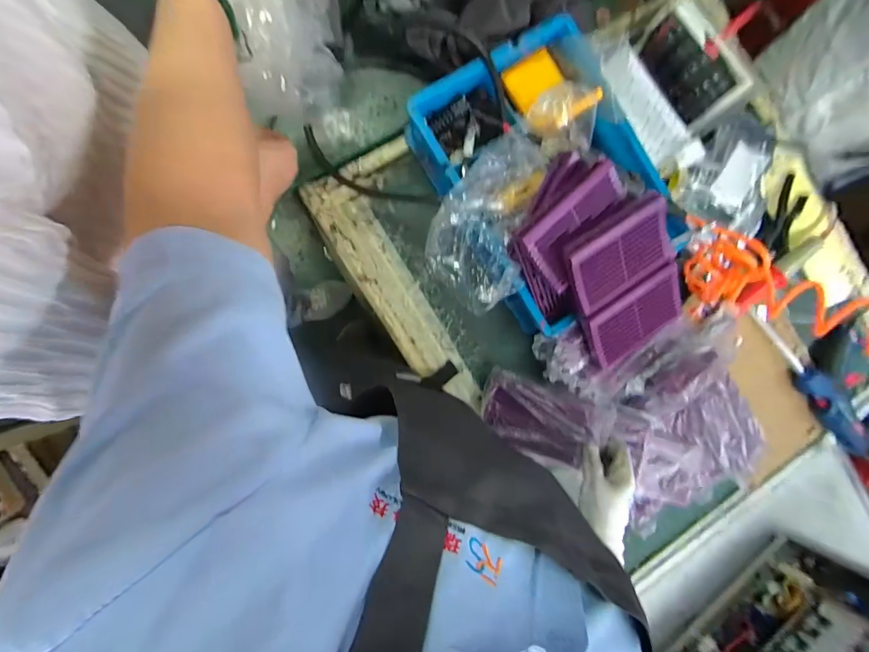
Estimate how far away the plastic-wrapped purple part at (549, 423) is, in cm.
57.4
